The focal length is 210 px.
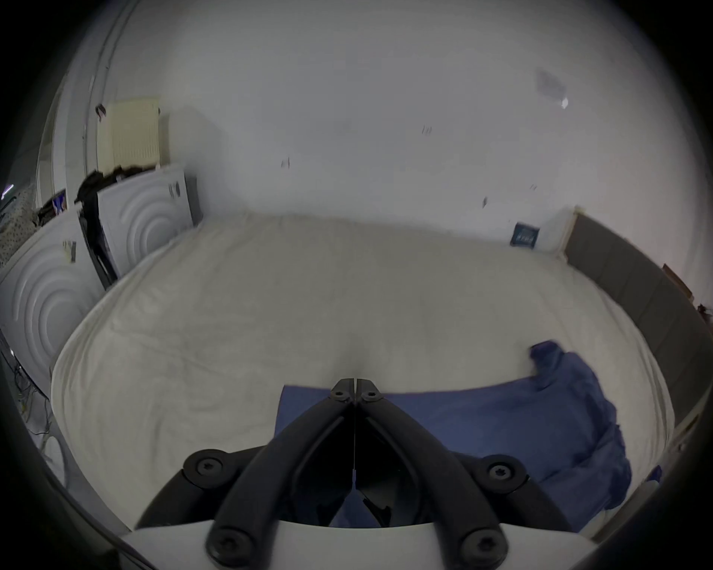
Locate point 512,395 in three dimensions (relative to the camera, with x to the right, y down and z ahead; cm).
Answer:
(26.2, 18.6, 26.2)

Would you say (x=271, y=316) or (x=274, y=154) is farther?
(x=274, y=154)

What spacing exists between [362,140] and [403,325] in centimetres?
82.1

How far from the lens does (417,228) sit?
0.909 m

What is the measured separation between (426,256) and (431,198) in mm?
413

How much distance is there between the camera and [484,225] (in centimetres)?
92.9

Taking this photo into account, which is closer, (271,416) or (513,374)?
(271,416)

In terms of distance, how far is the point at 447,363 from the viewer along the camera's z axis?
1.066ft

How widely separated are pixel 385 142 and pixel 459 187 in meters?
0.396

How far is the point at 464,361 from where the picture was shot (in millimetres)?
327

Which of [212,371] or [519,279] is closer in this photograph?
[212,371]

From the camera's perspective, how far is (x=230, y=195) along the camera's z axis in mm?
994

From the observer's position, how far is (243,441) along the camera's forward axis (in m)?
0.201

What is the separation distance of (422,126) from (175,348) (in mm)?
1107

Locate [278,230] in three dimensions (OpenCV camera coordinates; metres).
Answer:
(-0.297, -0.208, 0.764)

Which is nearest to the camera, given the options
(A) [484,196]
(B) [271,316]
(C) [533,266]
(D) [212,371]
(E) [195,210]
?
(D) [212,371]

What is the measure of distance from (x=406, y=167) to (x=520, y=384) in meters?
0.905

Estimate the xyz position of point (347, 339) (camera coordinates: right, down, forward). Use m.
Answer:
(-0.016, 0.095, 0.360)

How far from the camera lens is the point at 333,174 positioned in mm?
899

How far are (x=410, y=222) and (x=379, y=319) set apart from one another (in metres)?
0.718

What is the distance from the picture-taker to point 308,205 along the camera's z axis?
993mm

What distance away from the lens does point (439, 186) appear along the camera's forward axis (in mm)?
866

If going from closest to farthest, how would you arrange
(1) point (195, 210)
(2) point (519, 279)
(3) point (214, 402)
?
(3) point (214, 402) < (2) point (519, 279) < (1) point (195, 210)
